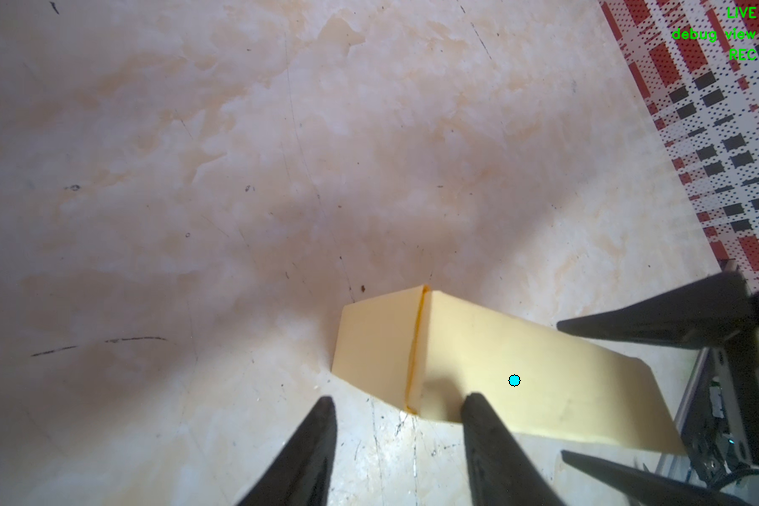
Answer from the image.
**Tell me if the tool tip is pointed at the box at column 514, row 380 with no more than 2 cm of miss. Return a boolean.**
false

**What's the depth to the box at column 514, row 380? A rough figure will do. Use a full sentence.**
Looking through the camera, the box at column 514, row 380 is about 11 cm away.

